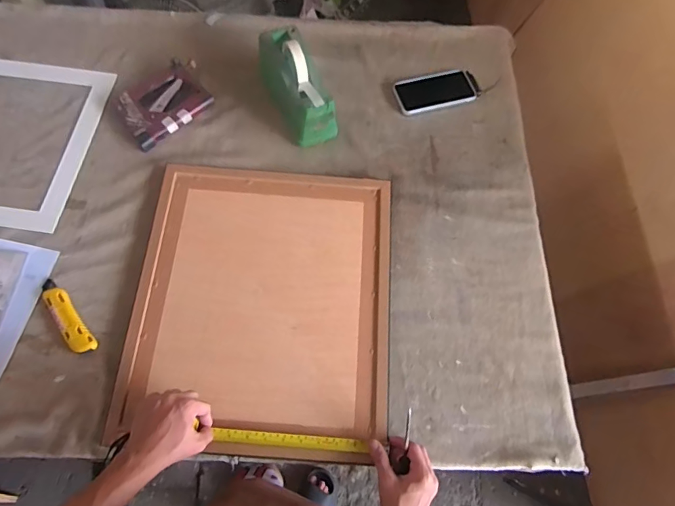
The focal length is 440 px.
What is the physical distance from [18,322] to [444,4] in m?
2.280

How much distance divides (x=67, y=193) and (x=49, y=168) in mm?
71

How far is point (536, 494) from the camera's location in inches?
51.59

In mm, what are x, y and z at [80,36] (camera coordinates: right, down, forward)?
(-549, -455, 959)

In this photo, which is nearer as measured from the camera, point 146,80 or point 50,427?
point 50,427

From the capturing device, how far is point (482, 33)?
40.12 inches

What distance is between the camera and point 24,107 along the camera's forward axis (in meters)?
0.882

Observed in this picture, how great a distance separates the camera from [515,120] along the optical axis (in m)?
0.933

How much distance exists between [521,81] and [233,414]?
1709 mm

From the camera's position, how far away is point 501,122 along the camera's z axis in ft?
3.026

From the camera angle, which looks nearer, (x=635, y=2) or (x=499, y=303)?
(x=499, y=303)

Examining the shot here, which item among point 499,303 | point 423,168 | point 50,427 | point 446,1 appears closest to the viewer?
point 50,427

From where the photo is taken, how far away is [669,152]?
130.0 cm

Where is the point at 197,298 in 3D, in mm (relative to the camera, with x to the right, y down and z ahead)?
(-225, 75, 688)

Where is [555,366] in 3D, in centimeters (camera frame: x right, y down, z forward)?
(34.4, 18.1, 68.9)

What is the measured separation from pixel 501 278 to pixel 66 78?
3.033ft

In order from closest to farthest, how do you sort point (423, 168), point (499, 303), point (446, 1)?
point (499, 303)
point (423, 168)
point (446, 1)

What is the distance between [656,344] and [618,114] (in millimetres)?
724

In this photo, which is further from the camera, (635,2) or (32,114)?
(635,2)

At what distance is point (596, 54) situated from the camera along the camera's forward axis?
5.162 feet

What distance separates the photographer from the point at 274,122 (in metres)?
0.877

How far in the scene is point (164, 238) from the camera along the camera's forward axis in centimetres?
73.7

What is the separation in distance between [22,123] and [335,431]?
0.841m
